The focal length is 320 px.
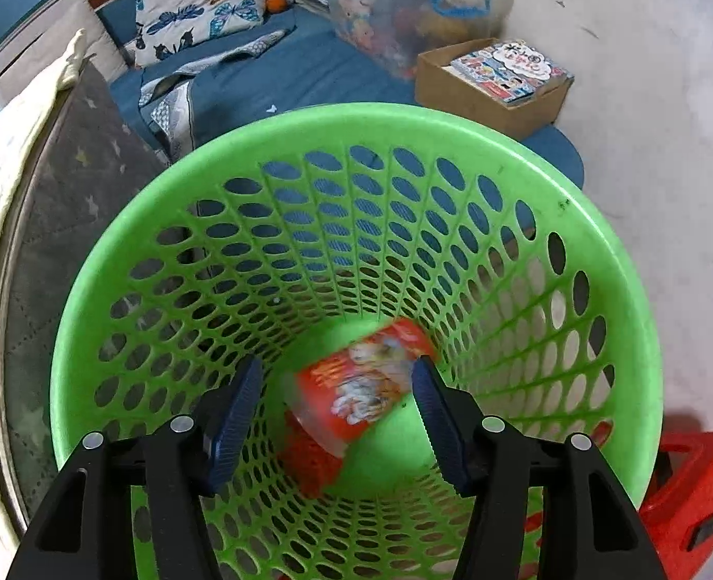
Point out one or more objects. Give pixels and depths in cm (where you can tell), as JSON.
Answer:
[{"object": "green basket", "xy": [609, 278], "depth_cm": 10.8}, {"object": "red snack canister", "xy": [360, 386]}]

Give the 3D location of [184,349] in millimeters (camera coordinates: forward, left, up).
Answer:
(183, 111, -40)

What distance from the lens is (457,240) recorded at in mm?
192

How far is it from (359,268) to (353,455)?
17.4 cm

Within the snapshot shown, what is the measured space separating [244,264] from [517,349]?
0.190 m

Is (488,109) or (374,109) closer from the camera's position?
(374,109)

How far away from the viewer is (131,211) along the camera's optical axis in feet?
0.411

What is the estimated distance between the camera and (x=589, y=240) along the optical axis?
11.4 cm

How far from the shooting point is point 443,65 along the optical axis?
0.487m

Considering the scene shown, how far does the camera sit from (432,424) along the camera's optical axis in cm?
9.3

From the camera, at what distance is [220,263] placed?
0.608 feet

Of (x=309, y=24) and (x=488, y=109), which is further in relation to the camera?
(x=309, y=24)

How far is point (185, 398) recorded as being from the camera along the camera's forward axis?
18.0cm

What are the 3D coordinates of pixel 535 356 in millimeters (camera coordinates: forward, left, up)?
(168, -108, -40)

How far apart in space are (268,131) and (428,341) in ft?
0.756

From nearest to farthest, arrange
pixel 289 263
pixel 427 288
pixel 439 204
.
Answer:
pixel 439 204 < pixel 289 263 < pixel 427 288

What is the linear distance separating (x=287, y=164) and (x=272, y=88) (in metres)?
0.591

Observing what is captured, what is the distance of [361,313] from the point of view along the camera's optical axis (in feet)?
1.082
